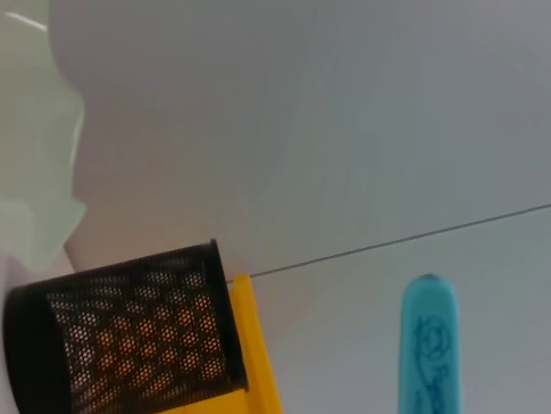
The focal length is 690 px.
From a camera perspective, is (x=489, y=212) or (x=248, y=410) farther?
(x=489, y=212)

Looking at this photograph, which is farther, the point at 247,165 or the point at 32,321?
the point at 247,165

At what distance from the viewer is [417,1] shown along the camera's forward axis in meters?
0.437

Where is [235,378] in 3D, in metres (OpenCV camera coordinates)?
(-0.019, 0.083, 0.337)

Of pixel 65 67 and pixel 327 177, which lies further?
pixel 327 177

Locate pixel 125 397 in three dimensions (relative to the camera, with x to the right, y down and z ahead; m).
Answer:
(-0.072, 0.092, 0.335)

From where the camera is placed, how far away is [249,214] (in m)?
0.523

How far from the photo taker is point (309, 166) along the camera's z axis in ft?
1.654

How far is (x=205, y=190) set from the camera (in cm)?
49.9

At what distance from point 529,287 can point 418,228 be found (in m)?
0.162

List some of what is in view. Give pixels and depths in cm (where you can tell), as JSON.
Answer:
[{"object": "pen holder", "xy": [128, 338], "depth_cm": 33.2}, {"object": "blue blade", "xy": [428, 384]}]

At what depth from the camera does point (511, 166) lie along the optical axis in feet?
1.791

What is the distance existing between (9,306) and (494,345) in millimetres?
521

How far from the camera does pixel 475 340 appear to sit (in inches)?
27.42

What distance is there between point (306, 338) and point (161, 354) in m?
0.319

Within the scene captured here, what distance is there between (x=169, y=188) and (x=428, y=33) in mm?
205

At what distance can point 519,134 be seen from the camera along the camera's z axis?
526mm

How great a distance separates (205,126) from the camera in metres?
0.465
